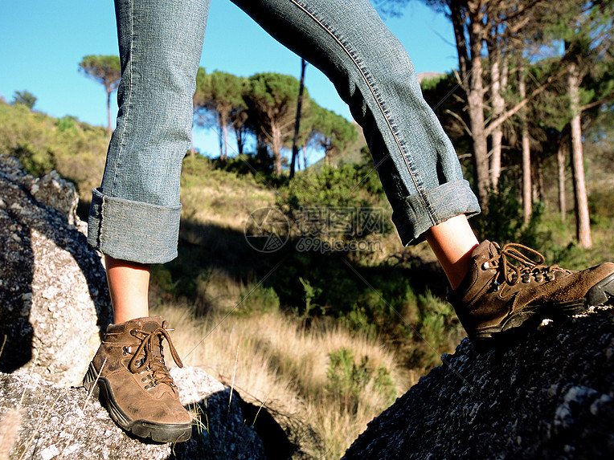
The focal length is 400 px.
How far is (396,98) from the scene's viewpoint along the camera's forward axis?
3.12ft

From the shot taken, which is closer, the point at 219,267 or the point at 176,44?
the point at 176,44

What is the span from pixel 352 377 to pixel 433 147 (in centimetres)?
218

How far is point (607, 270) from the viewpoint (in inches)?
30.9

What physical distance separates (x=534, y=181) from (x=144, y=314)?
20397 millimetres

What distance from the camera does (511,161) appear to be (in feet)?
52.8

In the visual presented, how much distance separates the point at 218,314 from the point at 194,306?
283 mm

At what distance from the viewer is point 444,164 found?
937mm

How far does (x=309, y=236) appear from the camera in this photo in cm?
532

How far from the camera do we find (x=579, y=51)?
764cm

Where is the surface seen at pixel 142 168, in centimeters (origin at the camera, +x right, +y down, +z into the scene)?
(-41, -15, 101)

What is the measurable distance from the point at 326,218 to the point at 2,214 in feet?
12.6

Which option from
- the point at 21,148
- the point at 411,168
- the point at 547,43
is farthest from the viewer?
the point at 21,148

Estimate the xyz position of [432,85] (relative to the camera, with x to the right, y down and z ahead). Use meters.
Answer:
(4.06, -4.67, 12.83)

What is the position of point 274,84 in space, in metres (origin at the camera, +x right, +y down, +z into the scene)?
(-1.67, -7.51, 20.65)

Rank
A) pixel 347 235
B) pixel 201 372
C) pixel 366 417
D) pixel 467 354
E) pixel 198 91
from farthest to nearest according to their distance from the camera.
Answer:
1. pixel 198 91
2. pixel 347 235
3. pixel 366 417
4. pixel 201 372
5. pixel 467 354

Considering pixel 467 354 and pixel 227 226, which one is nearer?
pixel 467 354

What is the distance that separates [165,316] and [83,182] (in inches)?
262

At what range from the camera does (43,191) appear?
7.70 ft

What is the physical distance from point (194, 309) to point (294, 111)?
19343 millimetres

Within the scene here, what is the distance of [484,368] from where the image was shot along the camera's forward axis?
98 cm

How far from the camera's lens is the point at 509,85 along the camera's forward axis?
7466mm
